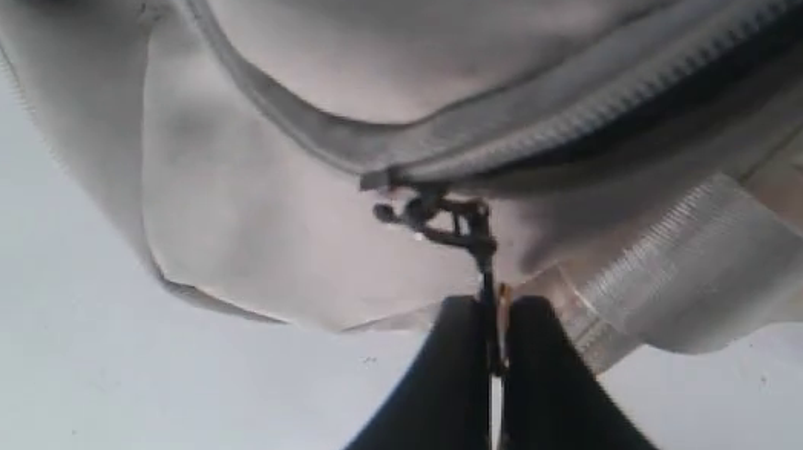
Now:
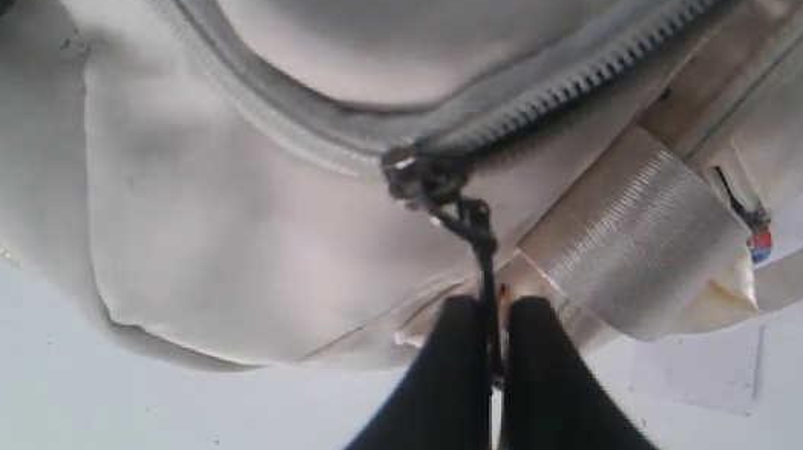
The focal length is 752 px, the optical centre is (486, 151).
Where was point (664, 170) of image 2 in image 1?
[716, 193]
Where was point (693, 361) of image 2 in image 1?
out of view
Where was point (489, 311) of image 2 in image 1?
on the gripper
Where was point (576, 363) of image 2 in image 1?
on the gripper
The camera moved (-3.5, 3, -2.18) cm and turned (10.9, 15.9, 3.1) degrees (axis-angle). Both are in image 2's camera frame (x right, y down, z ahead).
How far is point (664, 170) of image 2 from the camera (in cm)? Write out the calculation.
In image 1: (716, 193)
Lens distortion: small
Without the rotation = (716, 193) rotated by (-10.9, -15.9, -3.1) degrees = (509, 329)
Shift in y = 329 - 170 = 159 px
Pixels from centre = 329 - 151 = 178 px
Depth = (focal length * move down - pixels from centre * move ahead) / shift = (752 * 3 - 178 * (-2.18)) / 159 = (2256 - (-388.04)) / 159 = 2644.04 / 159 = 16.6 cm
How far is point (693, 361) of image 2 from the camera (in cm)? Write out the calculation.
In image 1: out of view, so can't triangulate
Depth by eye ≈ 31.5 cm
